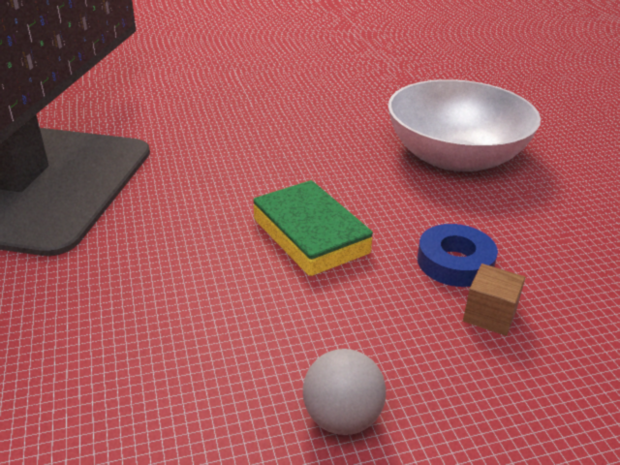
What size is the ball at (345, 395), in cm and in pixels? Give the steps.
Real size ≈ 5.4 cm
Edge pixels: (331, 352), (358, 432)
Size in the image = √((358 - 331)² + (432 - 352)²) = 84 px
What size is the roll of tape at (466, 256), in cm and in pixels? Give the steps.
Real size ≈ 6.8 cm
Edge pixels: (419, 249), (495, 261)
Size in the image = √((495 - 419)² + (261 - 249)²) = 77 px
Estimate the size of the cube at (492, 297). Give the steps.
Real size ≈ 4.9 cm
Edge pixels: (483, 327), (502, 270)
Size in the image = √((502 - 483)² + (327 - 270)²) = 60 px
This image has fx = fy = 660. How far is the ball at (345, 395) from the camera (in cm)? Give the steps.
Depth = focal length · real size / size in the image = 660 · 5.4 / 84 = 42.4 cm
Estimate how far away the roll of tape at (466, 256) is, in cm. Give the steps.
Depth = focal length · real size / size in the image = 660 · 6.8 / 77 = 58.3 cm
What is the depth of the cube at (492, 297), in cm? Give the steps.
Depth = focal length · real size / size in the image = 660 · 4.9 / 60 = 53.9 cm
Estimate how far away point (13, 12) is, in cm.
60.7
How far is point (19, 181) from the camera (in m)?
0.669
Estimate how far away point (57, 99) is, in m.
0.879
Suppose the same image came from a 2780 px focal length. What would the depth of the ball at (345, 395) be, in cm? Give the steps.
Depth = focal length · real size / size in the image = 2780 · 5.4 / 84 = 178.7 cm
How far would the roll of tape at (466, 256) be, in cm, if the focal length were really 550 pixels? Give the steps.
Depth = focal length · real size / size in the image = 550 · 6.8 / 77 = 48.6 cm
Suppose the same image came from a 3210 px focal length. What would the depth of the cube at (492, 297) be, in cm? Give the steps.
Depth = focal length · real size / size in the image = 3210 · 4.9 / 60 = 262.2 cm
